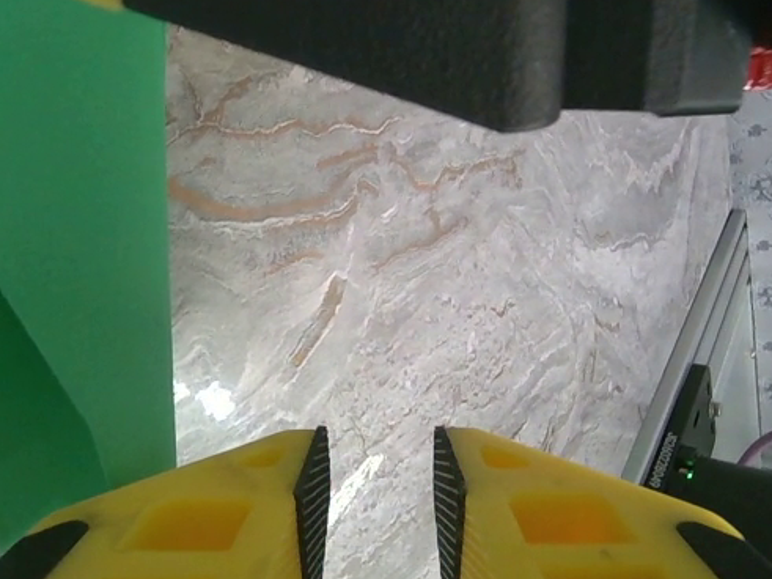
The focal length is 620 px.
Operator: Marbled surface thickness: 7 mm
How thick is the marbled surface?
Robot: 7 mm
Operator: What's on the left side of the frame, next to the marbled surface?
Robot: A flat green surface or panel.
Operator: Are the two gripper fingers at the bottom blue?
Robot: No, they're yellow with black tips.
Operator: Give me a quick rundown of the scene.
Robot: A yellow and black gripper is open over a grey marbled surface with brownish veins. A plain green area fills the left side, and a dark part blocks some of the top. On the right there's a metal rail, a black device with a small green light, and a patterned surface beyond.
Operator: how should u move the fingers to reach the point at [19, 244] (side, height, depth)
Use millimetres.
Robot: 54 to the left, 30 up, 13 forward
